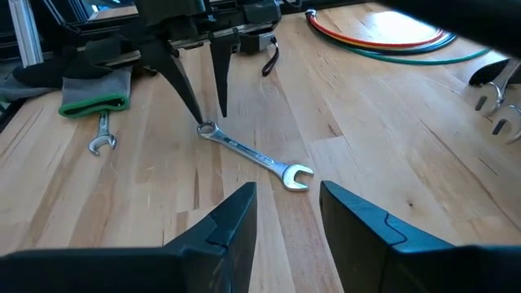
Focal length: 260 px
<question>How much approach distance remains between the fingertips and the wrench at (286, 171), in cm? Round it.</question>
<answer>Estimated 13 cm.</answer>
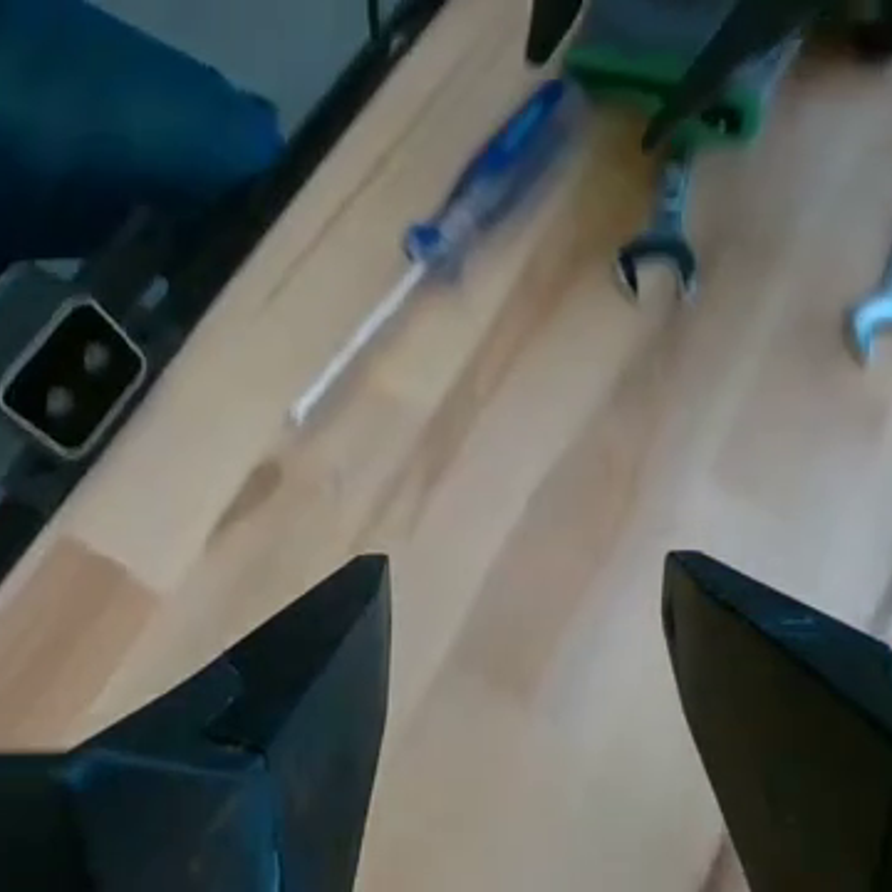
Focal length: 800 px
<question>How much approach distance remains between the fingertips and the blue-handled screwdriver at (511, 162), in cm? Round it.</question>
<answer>Estimated 21 cm.</answer>
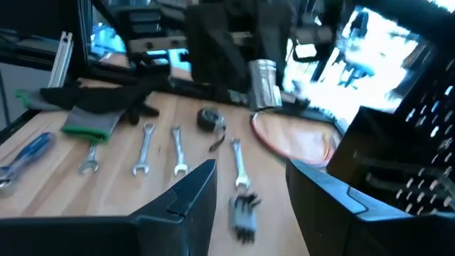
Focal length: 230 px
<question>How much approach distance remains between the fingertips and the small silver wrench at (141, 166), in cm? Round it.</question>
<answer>Estimated 26 cm.</answer>
